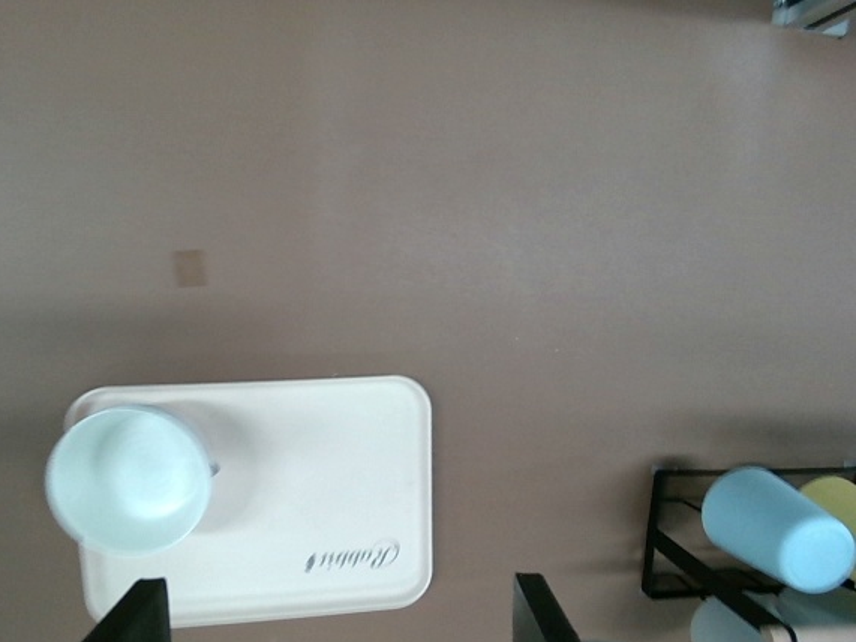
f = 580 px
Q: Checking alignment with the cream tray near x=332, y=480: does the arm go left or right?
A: Left.
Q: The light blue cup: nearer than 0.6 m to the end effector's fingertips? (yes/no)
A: Yes.
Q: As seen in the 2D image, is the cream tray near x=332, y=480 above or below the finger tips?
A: Above.
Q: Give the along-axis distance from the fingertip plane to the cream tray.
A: 0.350 m.
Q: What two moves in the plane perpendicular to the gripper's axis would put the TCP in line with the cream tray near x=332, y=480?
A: Left by 0.034 m, then down by 0.071 m.
